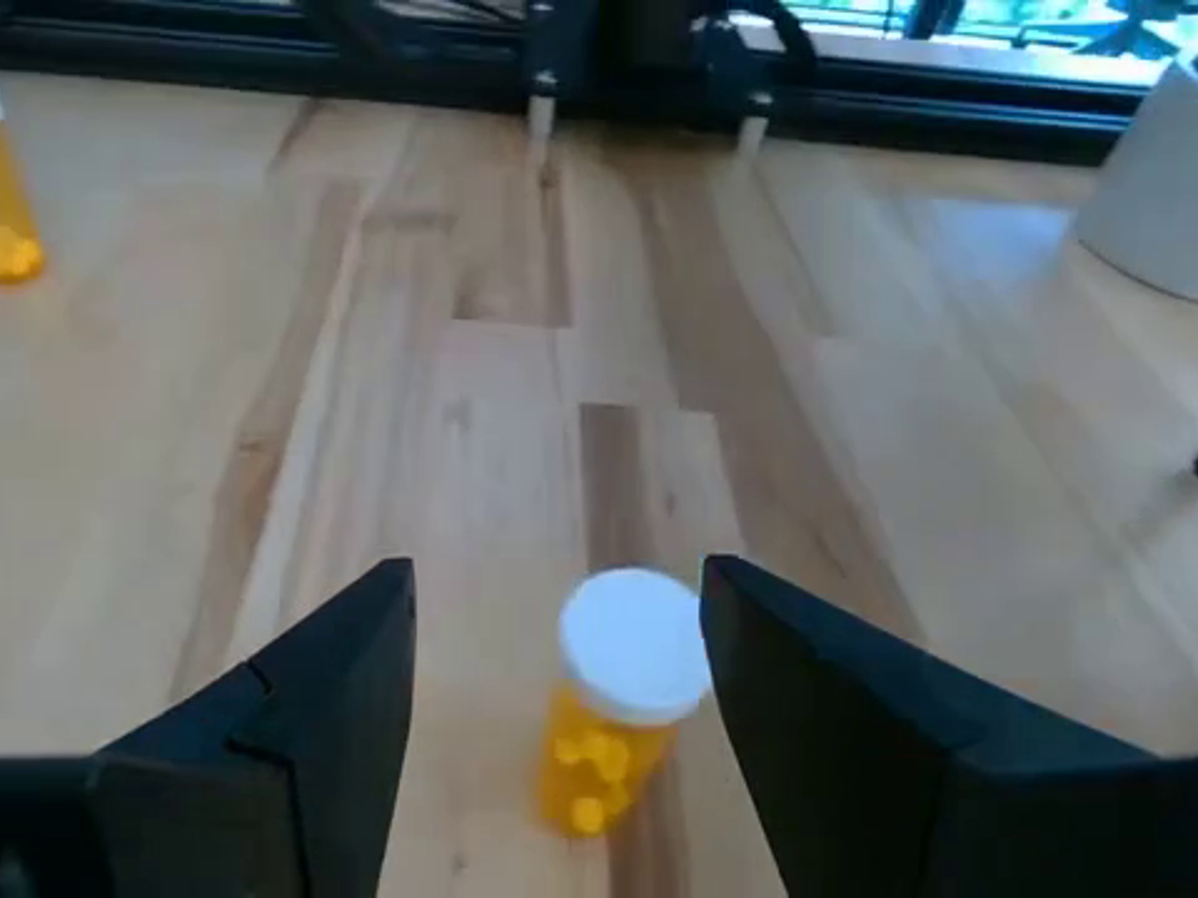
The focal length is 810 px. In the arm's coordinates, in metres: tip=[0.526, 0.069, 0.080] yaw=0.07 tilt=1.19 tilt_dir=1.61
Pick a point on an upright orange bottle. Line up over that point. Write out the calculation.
Upright orange bottle: pixel (617, 699)
Going straight down, the gripper lands at: (518, 838)
Error right in the image ~ 0.010 m
Error up in the image ~ -0.002 m
Image right, in the arm's axes = (cos(yaw), sin(yaw)) = (cos(0.07), sin(0.07)) = (0.998, 0.070)
Image up, in the arm's axes = (-sin(yaw), cos(yaw)) = (-0.070, 0.998)
Move = error right * image right + error up * image up = 0.010 * (0.998, 0.070) + (-0.002) * (-0.070, 0.998) = (0.010, -0.001) m
Target = tip + move = (0.526, 0.069) + (0.010, -0.001) = (0.536, 0.068) m
Length of the move = sqrt(0.010**2 + (-0.001)**2) = 0.010 m
Lined up before moving (within 0.02 m)? 0.010 < 0.02, so yes
